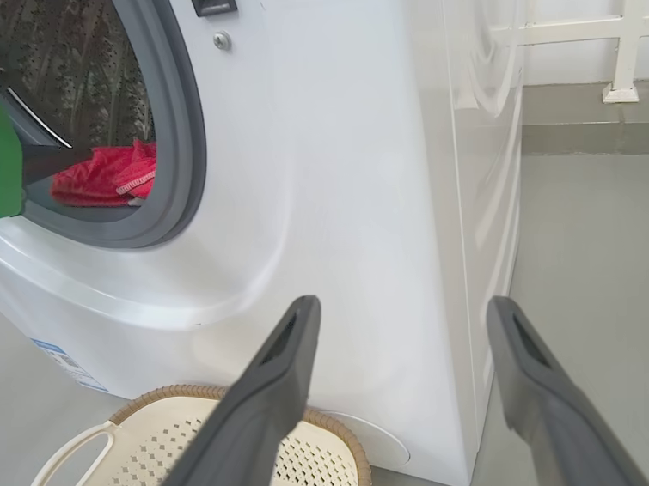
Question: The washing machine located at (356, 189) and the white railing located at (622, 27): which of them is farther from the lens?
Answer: Between the washing machine located at (356, 189) and the white railing located at (622, 27), the more distant from the lens is the white railing.

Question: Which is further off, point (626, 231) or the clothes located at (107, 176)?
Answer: For point (626, 231) versus the clothes located at (107, 176), the deeper object is point (626, 231).

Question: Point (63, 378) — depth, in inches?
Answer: From the viewpoint of this photo, point (63, 378) is 28.5 in away.

